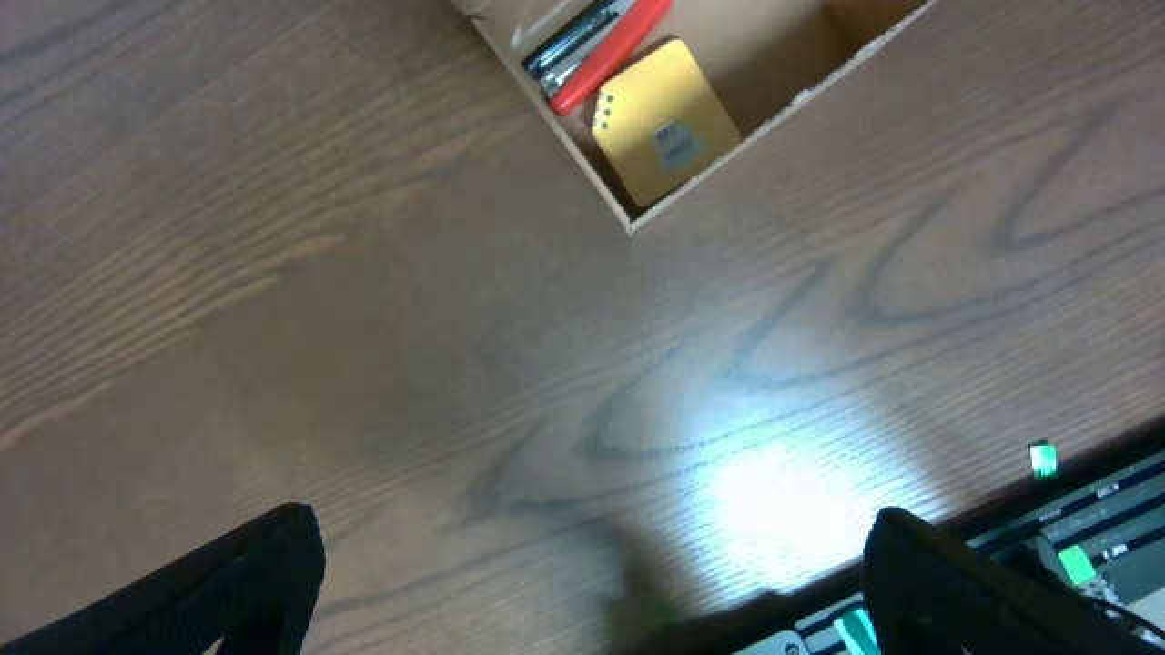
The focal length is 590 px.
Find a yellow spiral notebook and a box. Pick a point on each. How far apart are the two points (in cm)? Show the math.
Yellow spiral notebook: pixel (665, 130), depth ≈ 38.2 cm
Box: pixel (774, 46), depth ≈ 38.0 cm
Gap in the image plane ≈ 8.9 cm
Depth gap = 38.2 - 38.0 = 0.2 cm
Distance = sqrt(gap in the image plane^2 + depth gap^2) = sqrt(8.9^2 + 0.2^2) = 8.9 cm
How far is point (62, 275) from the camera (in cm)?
44.0
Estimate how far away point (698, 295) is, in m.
0.404
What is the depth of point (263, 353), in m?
0.434
